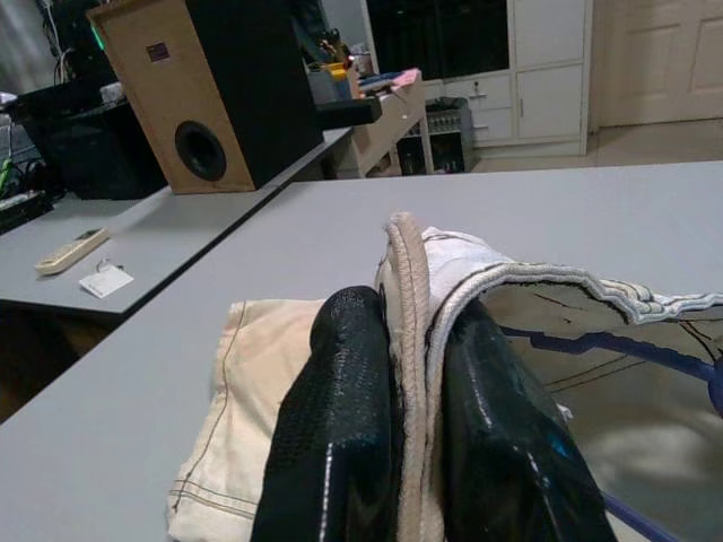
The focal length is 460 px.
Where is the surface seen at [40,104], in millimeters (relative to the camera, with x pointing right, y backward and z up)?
(-683, -942, 349)

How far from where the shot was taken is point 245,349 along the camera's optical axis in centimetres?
43.8

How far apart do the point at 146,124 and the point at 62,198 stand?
0.401m

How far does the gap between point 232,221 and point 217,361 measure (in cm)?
36.6

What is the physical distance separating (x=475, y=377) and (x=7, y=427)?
0.551 m

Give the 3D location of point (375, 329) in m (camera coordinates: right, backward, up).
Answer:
(0.001, -0.072, -0.009)

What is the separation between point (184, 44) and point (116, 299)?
1.344ft

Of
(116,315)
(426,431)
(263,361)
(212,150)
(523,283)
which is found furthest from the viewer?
(212,150)

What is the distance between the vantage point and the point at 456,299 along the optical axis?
7.2cm

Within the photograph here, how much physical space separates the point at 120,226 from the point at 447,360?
911 millimetres

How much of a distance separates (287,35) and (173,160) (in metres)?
0.321

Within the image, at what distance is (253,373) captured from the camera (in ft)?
1.340

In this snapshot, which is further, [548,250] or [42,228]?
[42,228]

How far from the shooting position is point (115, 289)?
629mm

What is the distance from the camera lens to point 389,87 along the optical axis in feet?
4.138

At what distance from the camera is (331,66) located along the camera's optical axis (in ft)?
3.562

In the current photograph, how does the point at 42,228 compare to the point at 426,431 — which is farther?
the point at 42,228

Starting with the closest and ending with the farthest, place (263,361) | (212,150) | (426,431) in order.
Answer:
1. (426,431)
2. (263,361)
3. (212,150)

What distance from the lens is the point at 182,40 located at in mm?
708

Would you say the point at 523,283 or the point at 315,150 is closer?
the point at 523,283

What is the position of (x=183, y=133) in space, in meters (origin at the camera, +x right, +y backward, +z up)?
(-0.334, -0.823, 0.250)

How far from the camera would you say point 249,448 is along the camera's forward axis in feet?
1.119

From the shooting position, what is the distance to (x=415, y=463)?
6.4 cm
